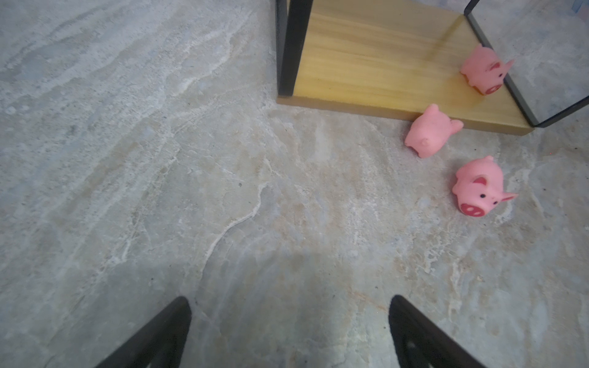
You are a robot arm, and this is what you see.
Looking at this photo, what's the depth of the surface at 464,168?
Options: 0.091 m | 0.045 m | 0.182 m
0.182 m
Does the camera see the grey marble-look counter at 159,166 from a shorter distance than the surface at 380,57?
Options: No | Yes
Yes
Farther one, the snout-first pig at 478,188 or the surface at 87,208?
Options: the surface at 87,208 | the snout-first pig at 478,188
the snout-first pig at 478,188
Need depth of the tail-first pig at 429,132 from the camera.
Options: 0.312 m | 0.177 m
0.177 m
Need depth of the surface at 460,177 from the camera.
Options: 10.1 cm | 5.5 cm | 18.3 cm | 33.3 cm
18.3 cm
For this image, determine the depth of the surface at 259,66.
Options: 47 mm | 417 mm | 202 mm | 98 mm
202 mm
